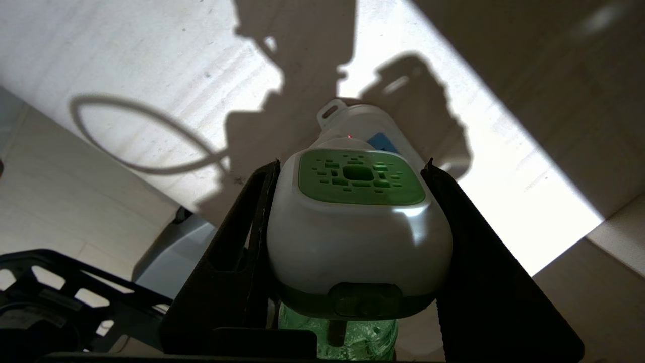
Say how far the spot at pixel (324, 276) is from the spot at pixel (604, 201). Measure in inches.
The distance is about 10.9 inches.
Which has the larger depth value, the spot at pixel (635, 126) or the spot at pixel (387, 39)?
It's the spot at pixel (635, 126).
Judging from the image, how far is the spot at pixel (23, 69) from the spot at pixel (635, 126)? Measure in inches.
Estimated: 15.8 inches.
